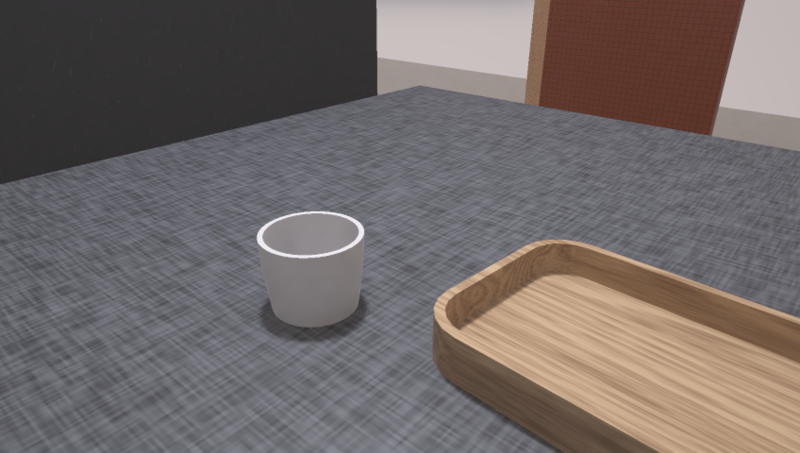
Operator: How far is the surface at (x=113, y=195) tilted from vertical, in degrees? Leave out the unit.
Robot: 90
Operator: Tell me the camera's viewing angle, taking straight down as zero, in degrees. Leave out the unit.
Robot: 65
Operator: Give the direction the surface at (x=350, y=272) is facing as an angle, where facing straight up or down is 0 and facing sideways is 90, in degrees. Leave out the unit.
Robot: 86
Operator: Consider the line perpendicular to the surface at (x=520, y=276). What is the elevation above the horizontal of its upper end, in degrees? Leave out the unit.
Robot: 1
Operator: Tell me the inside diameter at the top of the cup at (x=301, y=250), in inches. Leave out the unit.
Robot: 2.3
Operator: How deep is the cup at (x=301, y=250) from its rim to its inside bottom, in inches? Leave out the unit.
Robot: 1.7
